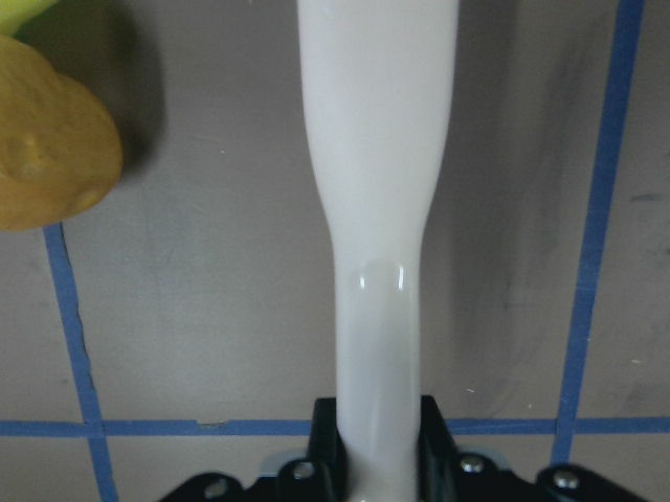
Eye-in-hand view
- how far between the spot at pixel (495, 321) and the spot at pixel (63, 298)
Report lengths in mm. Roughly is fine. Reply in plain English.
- Straight-line distance, the spot at pixel (495, 321) to the spot at pixel (63, 298): 205 millimetres.
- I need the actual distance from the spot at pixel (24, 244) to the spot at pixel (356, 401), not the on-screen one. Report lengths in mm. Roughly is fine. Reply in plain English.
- The direct distance between the spot at pixel (24, 244) and the spot at pixel (356, 401) works out to 180 millimetres.
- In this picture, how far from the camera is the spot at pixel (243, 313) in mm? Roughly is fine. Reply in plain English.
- Relative to the camera, the spot at pixel (243, 313) sits at a depth of 230 millimetres.
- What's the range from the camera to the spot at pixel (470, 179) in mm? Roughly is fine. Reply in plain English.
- The distance between the lens and the spot at pixel (470, 179) is 208 millimetres.
